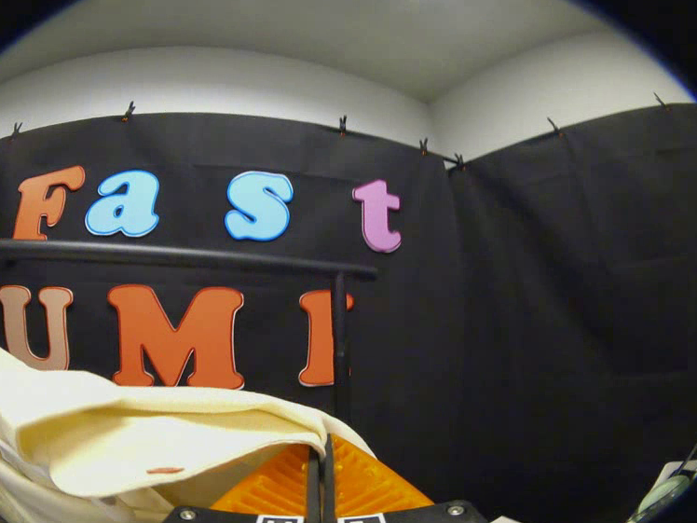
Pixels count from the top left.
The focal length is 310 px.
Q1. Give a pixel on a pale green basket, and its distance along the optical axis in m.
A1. There isn't a pale green basket in this view.

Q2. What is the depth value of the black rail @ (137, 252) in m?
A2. 0.188 m

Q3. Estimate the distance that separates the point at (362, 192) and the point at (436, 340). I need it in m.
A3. 0.656 m

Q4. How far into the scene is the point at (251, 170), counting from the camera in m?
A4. 0.871 m

